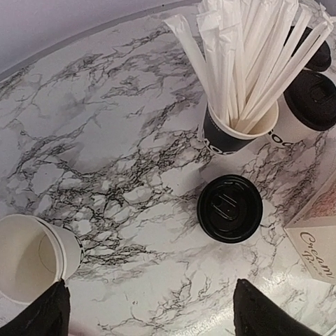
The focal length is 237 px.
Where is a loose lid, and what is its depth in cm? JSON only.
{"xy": [229, 208], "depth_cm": 30.5}
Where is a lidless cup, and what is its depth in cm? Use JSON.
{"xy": [25, 257], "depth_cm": 25.5}
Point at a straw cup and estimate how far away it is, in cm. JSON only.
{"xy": [232, 132], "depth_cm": 23.8}
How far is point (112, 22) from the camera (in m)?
0.422
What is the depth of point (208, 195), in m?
0.292
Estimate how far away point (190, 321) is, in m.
0.285
